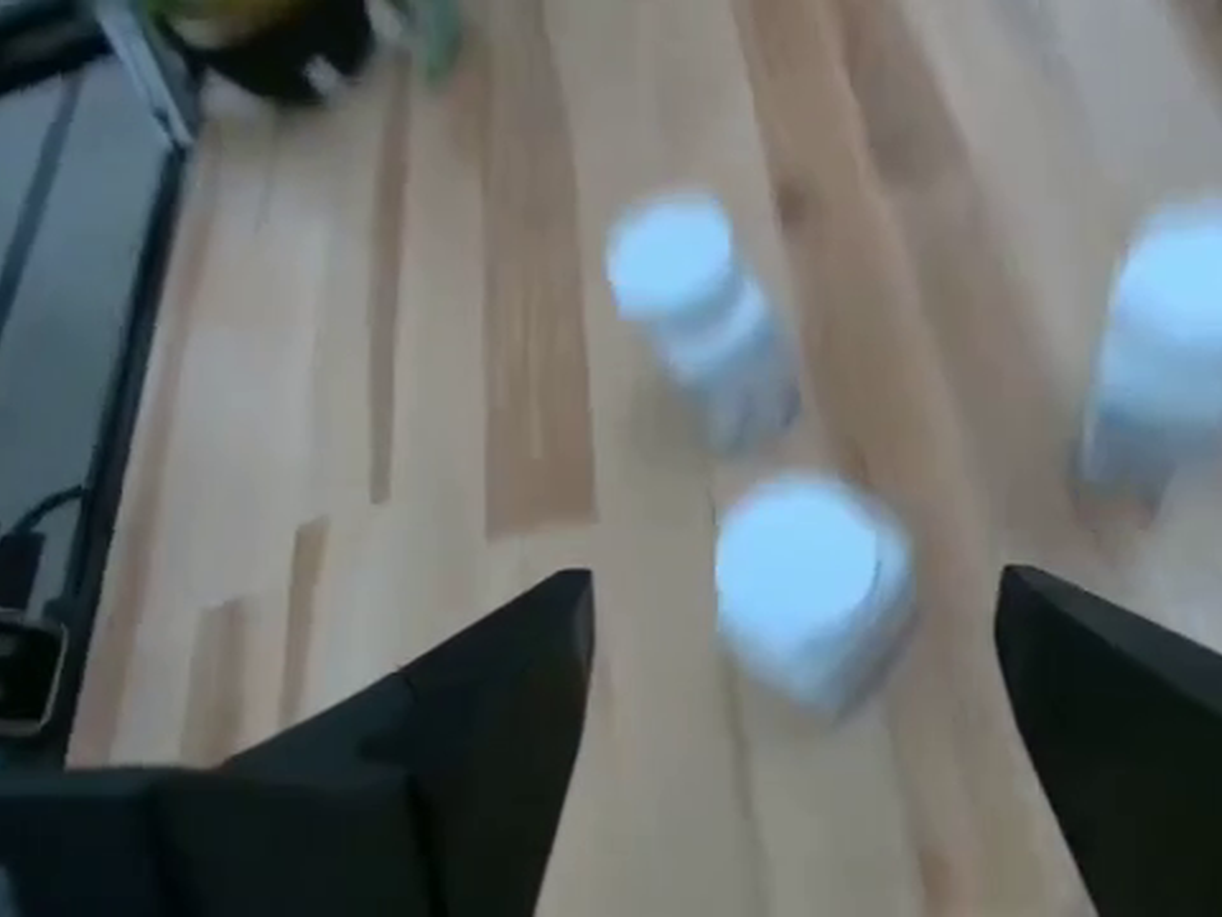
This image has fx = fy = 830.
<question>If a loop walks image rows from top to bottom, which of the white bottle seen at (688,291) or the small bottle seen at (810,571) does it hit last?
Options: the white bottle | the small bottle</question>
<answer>the small bottle</answer>
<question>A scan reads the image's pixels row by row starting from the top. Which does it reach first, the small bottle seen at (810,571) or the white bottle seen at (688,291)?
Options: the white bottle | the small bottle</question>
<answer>the white bottle</answer>
